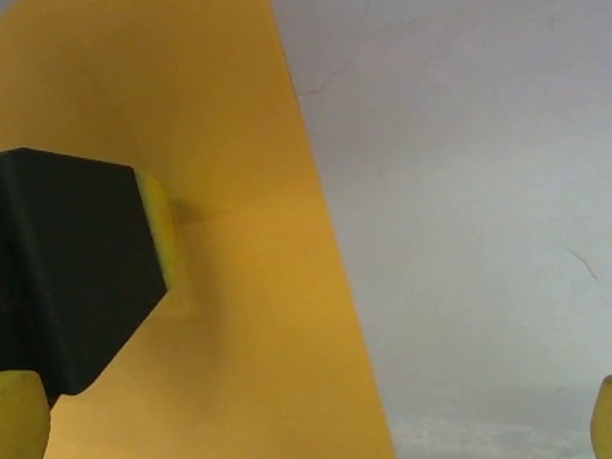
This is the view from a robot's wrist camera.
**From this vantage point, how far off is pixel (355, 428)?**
Roughly 17.4 centimeters.

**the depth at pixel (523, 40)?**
Roughly 12.9 centimeters.

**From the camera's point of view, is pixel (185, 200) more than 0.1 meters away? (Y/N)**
Y.

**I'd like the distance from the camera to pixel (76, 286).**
Roughly 14.1 centimeters.

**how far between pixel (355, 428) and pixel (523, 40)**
Roughly 11.5 centimeters.

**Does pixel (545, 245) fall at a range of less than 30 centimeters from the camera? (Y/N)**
Y.

